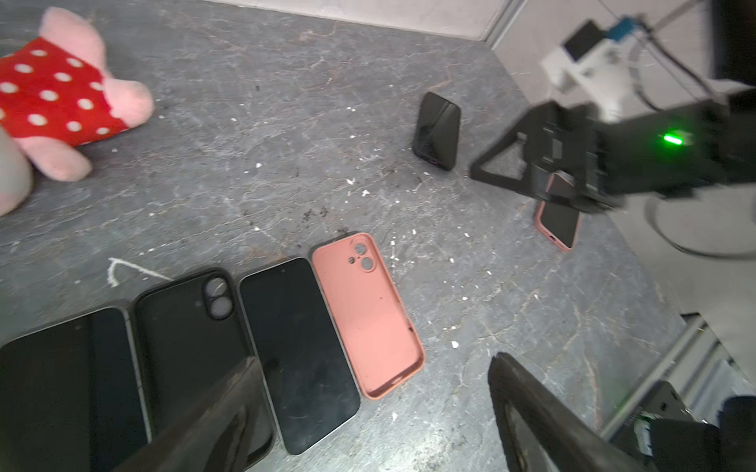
Which side edge, right or left, could the empty black case at (191,335) reach with the shorter sideways trip?
Left.
Pulling the empty black case at (191,335) to centre it in the picture: is the leading edge its right or left side?
Right.
